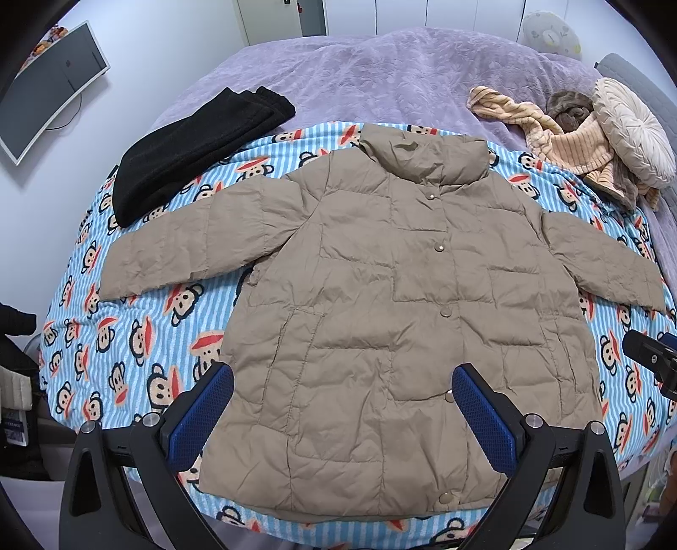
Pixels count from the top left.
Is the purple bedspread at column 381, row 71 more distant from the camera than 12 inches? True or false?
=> True.
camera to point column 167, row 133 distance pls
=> It's about 48.9 centimetres away.
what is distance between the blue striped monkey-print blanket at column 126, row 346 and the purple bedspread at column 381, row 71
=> My estimate is 90.5 centimetres.
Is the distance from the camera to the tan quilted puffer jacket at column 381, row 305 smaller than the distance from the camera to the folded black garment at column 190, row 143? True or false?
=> True.
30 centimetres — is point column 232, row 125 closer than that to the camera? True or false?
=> False.
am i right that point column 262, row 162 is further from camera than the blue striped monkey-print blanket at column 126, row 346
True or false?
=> True.
